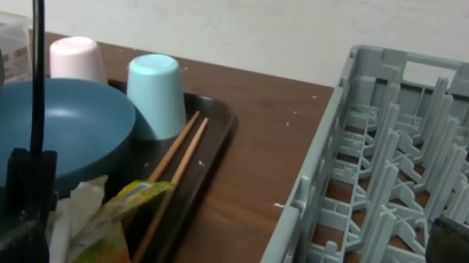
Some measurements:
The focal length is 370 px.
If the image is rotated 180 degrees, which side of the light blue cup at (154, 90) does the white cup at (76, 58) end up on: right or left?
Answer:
right
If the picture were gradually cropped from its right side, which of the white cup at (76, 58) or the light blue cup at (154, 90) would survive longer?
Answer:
the white cup
